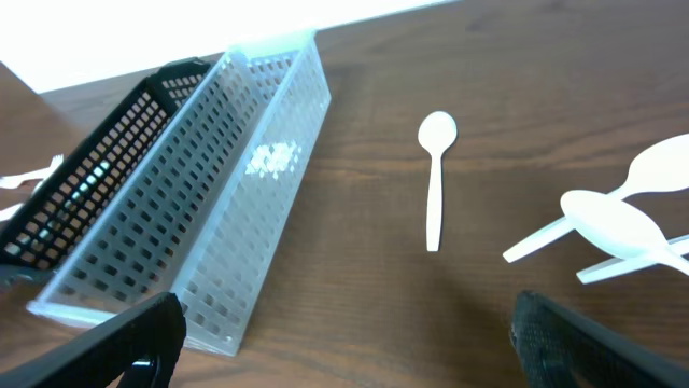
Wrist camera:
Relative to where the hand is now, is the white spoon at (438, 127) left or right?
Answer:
right
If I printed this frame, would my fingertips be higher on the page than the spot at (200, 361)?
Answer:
yes
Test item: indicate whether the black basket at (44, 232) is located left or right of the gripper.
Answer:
left
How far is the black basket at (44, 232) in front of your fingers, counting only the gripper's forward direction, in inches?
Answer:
9.5 in
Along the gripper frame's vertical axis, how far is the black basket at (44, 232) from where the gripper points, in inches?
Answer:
4.7 in down
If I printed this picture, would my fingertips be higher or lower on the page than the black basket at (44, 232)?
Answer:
lower
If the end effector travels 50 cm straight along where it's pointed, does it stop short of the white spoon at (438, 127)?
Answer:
no
